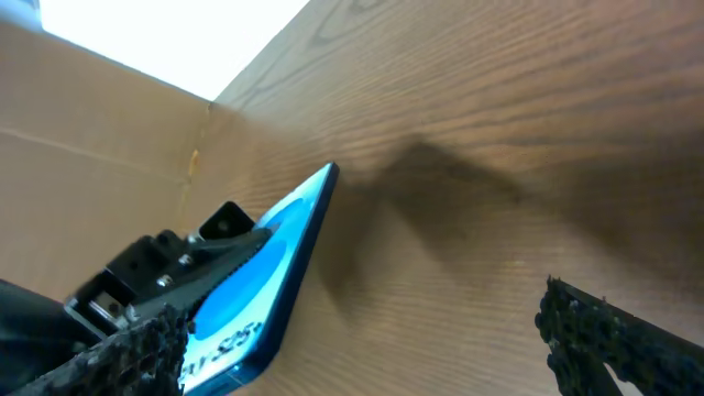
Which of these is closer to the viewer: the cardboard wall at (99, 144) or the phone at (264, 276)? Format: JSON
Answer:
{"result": "phone"}
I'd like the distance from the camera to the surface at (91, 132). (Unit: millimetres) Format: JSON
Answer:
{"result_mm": 728}
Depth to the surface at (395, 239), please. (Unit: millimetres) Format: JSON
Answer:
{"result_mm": 264}
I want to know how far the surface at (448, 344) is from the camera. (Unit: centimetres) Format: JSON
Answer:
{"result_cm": 20.7}
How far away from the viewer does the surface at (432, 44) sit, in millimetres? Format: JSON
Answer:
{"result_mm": 292}
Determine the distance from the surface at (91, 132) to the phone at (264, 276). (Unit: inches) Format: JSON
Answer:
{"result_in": 30.8}
